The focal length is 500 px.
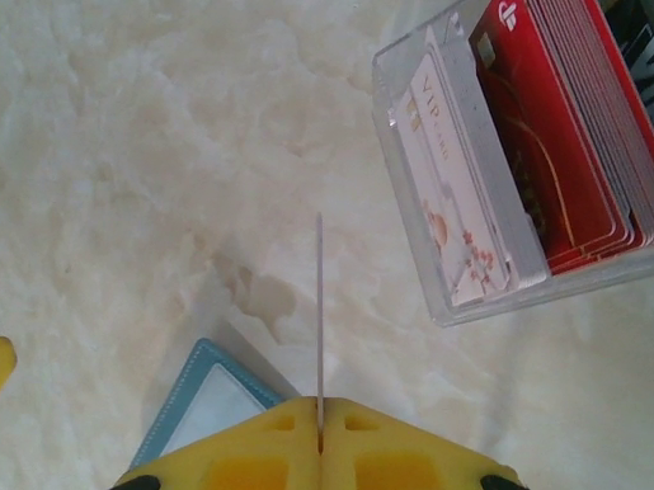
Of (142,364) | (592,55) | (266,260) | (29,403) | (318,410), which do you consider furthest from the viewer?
(29,403)

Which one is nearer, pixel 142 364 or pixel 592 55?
pixel 592 55

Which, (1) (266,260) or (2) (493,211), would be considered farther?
(1) (266,260)

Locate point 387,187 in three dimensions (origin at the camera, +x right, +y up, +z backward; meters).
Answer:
(0.028, 0.027, -0.232)

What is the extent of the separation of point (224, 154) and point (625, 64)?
0.639 ft

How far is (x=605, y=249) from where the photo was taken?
0.456ft

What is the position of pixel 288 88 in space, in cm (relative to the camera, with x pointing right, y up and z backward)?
(-2.0, 8.3, -26.1)

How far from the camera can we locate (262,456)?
0.070m

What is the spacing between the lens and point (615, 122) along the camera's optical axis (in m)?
0.135

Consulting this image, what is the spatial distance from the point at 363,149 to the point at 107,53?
0.207 metres

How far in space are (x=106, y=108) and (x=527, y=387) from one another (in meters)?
0.297

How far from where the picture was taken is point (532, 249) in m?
0.149

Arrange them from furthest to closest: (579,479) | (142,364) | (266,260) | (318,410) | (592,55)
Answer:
(142,364) > (266,260) > (579,479) > (592,55) > (318,410)

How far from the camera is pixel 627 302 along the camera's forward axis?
0.609 feet

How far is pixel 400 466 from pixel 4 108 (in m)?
0.426

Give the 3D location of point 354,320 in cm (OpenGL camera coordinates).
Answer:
(1.3, -3.5, -23.3)

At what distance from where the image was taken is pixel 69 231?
1.080ft

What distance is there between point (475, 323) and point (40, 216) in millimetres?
301

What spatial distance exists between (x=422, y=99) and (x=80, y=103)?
0.258 metres

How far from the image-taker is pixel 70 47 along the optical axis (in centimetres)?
34.9

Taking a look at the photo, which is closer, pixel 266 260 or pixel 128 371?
pixel 266 260

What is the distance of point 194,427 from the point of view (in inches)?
9.91

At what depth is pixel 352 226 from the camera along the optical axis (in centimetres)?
23.8
